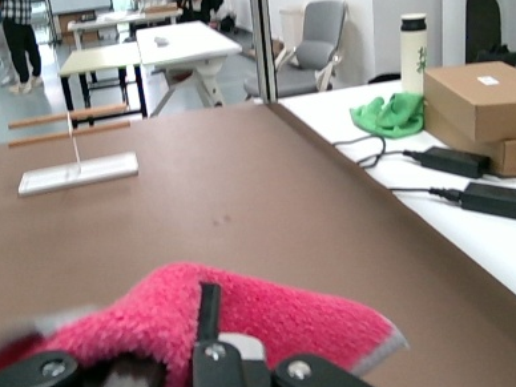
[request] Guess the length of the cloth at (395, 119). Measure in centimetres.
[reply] 15.6 centimeters
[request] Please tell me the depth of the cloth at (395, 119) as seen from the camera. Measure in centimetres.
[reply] 108.9 centimeters
